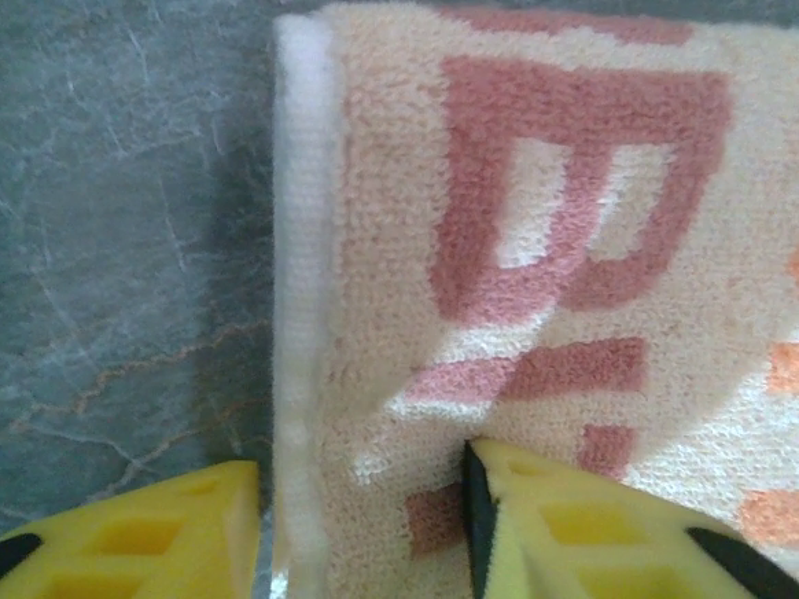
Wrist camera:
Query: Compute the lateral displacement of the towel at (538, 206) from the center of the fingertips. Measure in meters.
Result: Approximately 0.027 meters right.
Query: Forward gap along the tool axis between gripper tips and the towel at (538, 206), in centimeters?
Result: Approx. 0.8 centimeters.
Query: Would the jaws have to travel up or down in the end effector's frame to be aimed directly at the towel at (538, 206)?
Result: It's up in the gripper's frame.
